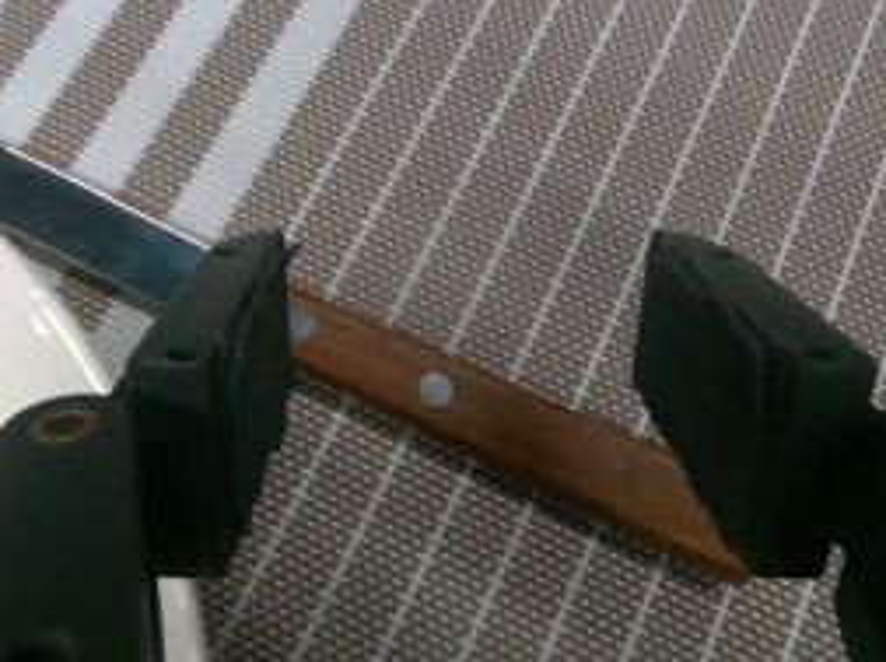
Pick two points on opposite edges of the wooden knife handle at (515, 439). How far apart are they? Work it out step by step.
Real size ≈ 1.4 cm
Opposite edges: (502, 468), (537, 396)
Size in pixels = sqrt((537 - 502)^2 + (468 - 396)^2) = 80 px
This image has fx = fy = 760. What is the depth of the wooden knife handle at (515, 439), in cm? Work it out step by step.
Distance from the camera = focal length * real size / size in pixels = 760 * 1.4 / 80 = 13.3 cm
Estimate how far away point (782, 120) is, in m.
0.153
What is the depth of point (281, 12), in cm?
15.7
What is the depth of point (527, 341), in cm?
14.5
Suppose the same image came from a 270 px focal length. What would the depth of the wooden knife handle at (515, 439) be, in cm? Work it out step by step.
Distance from the camera = focal length * real size / size in pixels = 270 * 1.4 / 80 = 4.7 cm
